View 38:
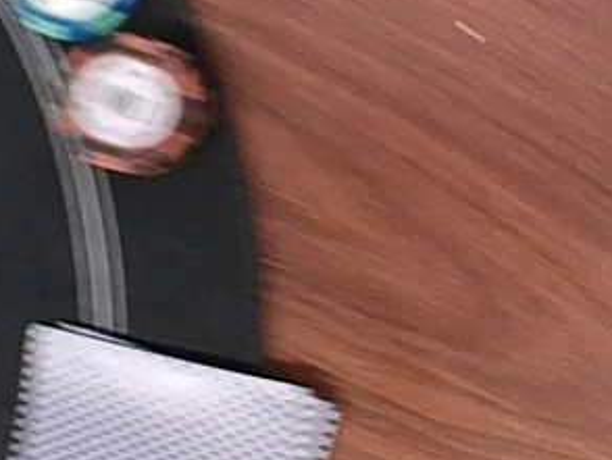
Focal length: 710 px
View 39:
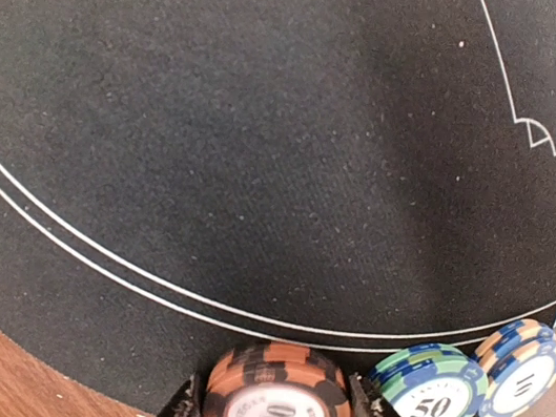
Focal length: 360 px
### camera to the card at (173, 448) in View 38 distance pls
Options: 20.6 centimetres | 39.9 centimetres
20.6 centimetres

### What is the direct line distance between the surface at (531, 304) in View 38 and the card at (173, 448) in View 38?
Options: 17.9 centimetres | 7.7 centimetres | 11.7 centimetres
11.7 centimetres

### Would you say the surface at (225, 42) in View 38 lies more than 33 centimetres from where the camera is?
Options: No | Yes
No

